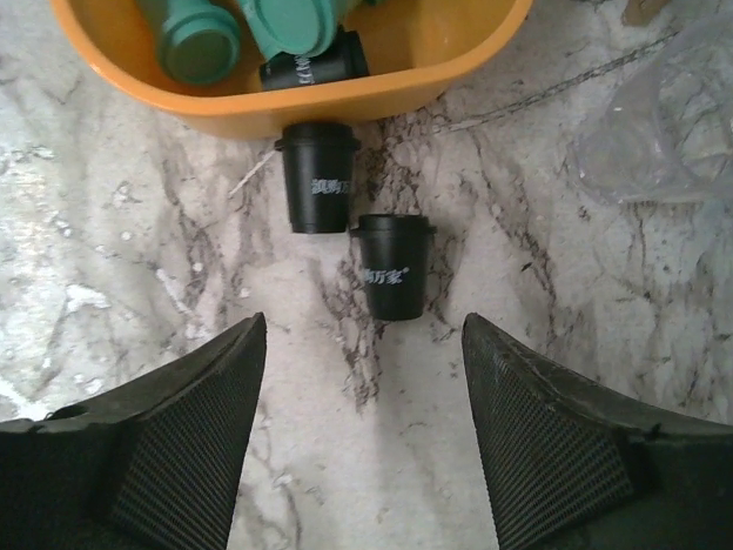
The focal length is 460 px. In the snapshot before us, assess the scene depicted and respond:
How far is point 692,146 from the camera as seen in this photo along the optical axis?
0.757ft

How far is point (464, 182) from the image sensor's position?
220mm

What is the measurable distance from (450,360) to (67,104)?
0.21 m

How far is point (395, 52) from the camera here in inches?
8.49

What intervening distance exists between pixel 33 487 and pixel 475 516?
0.21 metres

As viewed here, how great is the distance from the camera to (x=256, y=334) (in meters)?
0.14

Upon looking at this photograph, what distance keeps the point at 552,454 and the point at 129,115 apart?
0.22 meters

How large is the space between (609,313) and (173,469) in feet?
0.69

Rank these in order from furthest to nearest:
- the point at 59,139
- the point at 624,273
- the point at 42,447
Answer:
the point at 624,273
the point at 59,139
the point at 42,447

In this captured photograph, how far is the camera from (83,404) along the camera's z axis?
3.32 inches

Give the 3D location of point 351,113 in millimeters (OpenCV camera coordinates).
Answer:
(-6, -64, 182)

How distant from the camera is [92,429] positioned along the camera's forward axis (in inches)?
2.55

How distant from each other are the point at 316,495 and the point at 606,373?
151 mm

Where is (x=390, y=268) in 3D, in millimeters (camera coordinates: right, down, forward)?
(10, -3, 187)

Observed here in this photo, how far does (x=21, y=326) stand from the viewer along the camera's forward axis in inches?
7.91

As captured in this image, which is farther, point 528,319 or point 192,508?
point 528,319

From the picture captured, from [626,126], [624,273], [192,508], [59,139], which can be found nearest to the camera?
[192,508]

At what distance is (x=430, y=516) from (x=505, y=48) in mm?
227

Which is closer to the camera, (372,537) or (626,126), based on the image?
(626,126)

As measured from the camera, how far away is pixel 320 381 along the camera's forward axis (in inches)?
8.33

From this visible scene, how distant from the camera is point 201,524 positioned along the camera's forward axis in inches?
3.72

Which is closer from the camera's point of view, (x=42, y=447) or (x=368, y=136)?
(x=42, y=447)

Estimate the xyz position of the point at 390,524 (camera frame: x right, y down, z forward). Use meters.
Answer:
(0.011, 0.116, 0.212)
